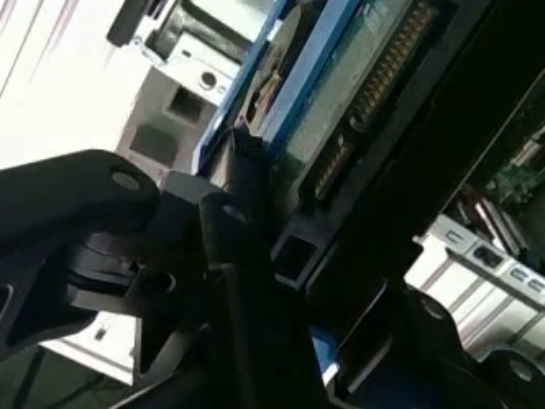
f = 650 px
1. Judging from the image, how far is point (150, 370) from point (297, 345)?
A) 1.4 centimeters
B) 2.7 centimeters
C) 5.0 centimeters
B) 2.7 centimeters
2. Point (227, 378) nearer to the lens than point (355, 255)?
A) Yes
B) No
A) Yes
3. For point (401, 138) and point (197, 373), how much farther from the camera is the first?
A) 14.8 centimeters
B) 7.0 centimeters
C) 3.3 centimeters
C) 3.3 centimeters
